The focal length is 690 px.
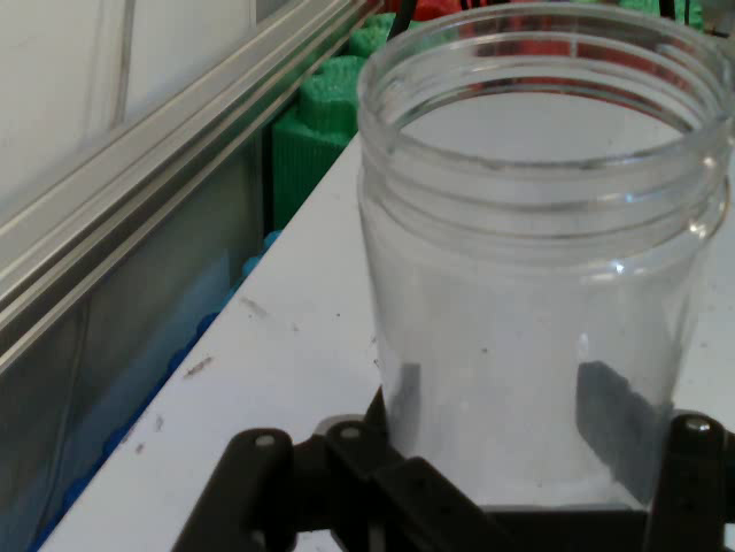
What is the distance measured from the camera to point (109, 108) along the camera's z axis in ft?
1.934

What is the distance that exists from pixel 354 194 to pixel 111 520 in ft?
0.940

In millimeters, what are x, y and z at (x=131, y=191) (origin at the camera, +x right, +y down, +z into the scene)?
(-174, -63, 516)

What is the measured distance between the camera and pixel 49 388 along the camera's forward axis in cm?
61.9

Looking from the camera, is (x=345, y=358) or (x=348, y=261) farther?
(x=348, y=261)

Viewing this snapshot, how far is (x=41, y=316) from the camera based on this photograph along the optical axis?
46.1 cm

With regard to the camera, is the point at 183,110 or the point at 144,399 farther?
the point at 144,399

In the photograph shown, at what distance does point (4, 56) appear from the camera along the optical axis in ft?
1.564

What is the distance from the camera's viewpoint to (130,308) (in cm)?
70.9

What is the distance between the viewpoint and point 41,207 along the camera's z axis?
0.486m

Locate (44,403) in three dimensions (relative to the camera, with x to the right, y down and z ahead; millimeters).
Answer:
(-284, 111, 617)

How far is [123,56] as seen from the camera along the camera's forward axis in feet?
1.928

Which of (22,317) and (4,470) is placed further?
(4,470)

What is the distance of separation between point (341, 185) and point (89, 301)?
26.1 centimetres

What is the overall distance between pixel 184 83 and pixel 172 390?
1.274 ft

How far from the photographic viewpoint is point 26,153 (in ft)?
1.701

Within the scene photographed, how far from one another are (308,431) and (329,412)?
1.6 centimetres

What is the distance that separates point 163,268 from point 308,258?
1.131ft

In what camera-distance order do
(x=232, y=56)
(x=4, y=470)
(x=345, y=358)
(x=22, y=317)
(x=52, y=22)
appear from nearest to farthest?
(x=345, y=358), (x=22, y=317), (x=52, y=22), (x=4, y=470), (x=232, y=56)

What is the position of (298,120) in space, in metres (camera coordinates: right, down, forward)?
(-0.076, -0.172, 0.764)

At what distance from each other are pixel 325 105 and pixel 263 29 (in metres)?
0.112

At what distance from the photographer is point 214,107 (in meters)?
0.622

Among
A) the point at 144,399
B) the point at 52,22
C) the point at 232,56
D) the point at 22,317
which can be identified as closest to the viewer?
the point at 22,317
